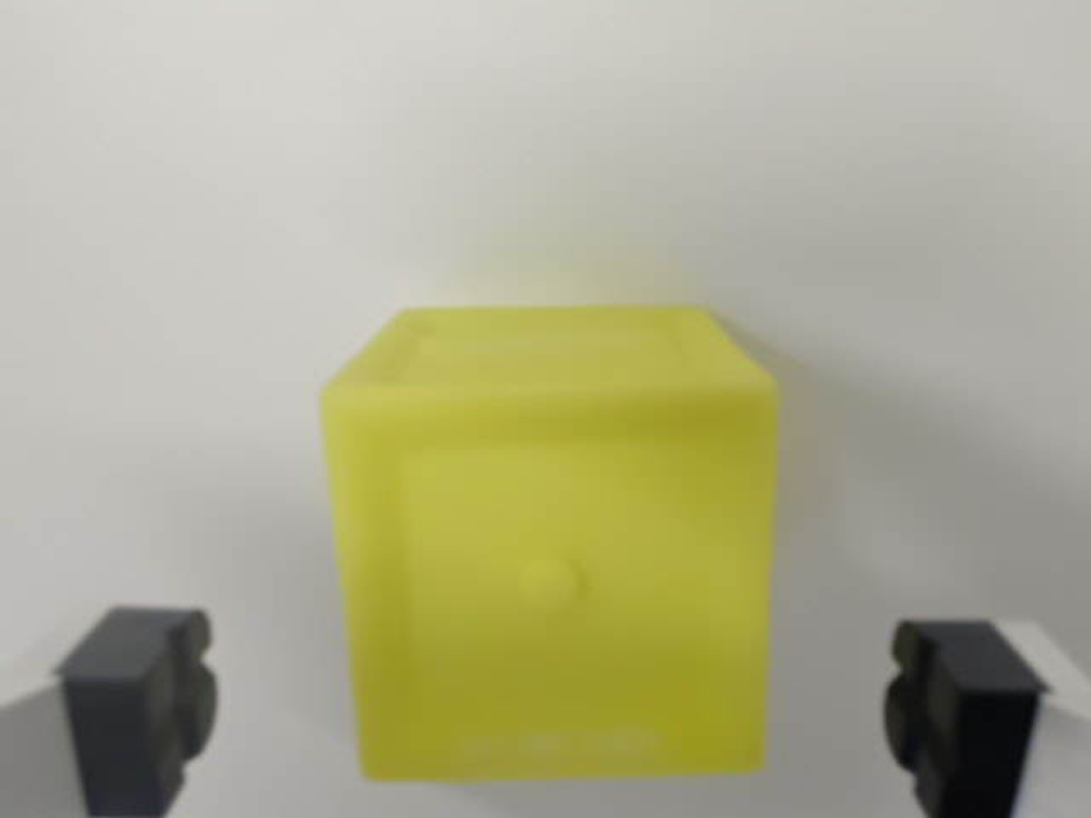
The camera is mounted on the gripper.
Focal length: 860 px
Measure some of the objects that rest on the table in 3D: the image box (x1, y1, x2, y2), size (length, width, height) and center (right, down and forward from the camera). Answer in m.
- yellow cube: [322, 307, 776, 781], [0.055, 0.052, 0.053], [0.002, 0.015, 0.130] m

